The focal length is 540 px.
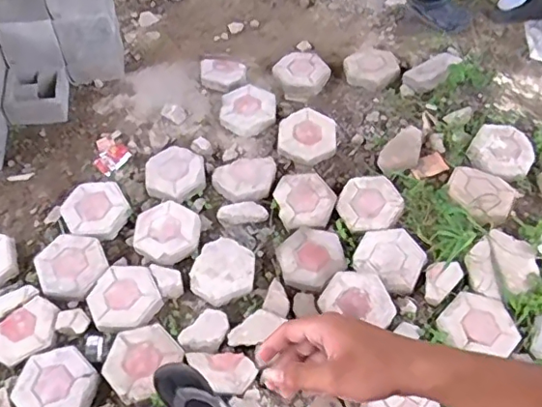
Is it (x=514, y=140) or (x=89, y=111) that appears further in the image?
(x=89, y=111)

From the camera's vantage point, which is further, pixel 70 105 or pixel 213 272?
pixel 70 105

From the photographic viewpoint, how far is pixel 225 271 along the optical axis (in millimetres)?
1635

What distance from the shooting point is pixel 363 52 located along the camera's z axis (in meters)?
2.201

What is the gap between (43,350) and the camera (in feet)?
4.941

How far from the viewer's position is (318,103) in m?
2.043

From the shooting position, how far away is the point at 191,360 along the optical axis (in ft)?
4.860

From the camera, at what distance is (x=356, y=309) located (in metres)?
1.543

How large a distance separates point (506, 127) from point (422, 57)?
0.447 m

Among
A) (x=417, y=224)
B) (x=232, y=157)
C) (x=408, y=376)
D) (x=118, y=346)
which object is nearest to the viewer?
(x=408, y=376)

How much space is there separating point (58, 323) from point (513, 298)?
4.311 ft

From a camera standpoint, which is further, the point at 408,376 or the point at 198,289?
the point at 198,289

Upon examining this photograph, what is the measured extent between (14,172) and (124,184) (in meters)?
0.378

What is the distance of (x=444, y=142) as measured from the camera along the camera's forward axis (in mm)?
1853

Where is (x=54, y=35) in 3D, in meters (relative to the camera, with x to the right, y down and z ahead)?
(-0.772, -0.600, 1.920)

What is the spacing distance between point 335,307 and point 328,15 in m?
1.339

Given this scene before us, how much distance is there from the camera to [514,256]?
161.6 centimetres

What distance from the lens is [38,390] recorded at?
56.99 inches

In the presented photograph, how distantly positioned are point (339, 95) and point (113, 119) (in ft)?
2.804

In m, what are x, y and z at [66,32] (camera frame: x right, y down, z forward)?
(-0.730, -0.610, 1.918)

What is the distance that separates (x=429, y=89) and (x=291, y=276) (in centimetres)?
86.3

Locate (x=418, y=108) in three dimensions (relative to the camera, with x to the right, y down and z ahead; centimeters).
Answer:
(53.6, -34.3, 195.7)

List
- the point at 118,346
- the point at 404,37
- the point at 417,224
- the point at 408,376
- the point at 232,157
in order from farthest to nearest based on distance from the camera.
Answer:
the point at 404,37 → the point at 232,157 → the point at 417,224 → the point at 118,346 → the point at 408,376
